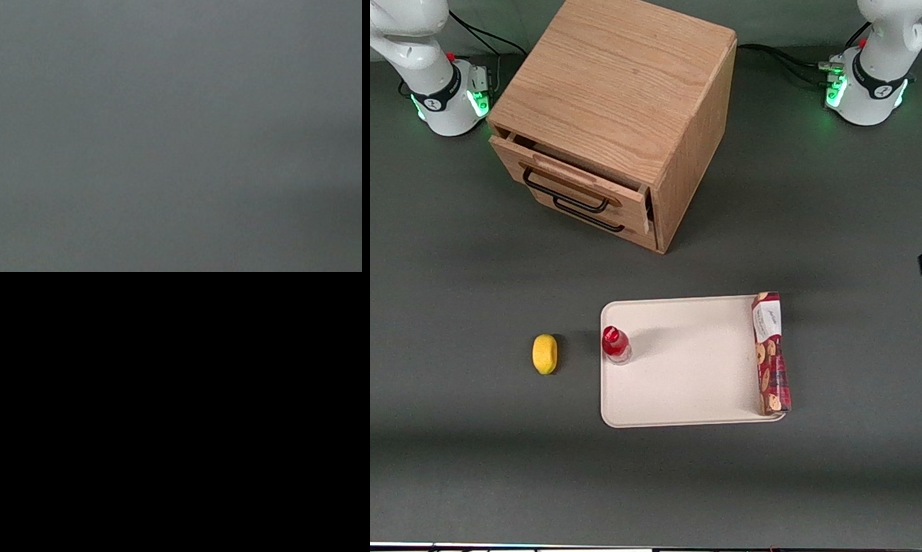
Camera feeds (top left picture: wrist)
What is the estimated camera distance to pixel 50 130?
556 millimetres

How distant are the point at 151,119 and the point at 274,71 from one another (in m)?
0.140

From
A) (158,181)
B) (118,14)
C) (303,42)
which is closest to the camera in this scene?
(303,42)

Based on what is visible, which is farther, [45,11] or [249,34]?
[45,11]

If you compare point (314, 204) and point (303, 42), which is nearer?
point (303, 42)

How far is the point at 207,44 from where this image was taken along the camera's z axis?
49.6 cm

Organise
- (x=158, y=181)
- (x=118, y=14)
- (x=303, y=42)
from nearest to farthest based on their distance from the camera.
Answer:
(x=303, y=42)
(x=118, y=14)
(x=158, y=181)

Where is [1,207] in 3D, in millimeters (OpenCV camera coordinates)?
(-200, 81, 591)

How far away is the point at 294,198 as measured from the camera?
0.513m

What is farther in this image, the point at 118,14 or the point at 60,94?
the point at 60,94

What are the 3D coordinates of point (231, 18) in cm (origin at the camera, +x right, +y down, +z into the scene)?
(5.1, -11.9, 48.5)

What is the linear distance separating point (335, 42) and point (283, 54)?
0.053m

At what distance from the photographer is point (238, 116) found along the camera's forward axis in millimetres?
506

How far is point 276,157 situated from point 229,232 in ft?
0.330

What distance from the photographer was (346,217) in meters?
0.506

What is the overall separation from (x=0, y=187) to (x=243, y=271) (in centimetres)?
29.0

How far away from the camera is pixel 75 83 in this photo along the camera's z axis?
53.7 centimetres

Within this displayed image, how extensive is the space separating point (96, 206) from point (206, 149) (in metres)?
0.142

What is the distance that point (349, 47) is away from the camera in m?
0.466

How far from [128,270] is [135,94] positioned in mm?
204

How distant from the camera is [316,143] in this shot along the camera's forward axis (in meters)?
0.495

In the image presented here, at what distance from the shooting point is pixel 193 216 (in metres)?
0.543

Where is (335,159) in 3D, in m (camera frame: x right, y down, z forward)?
(0.162, 0.025, 0.494)
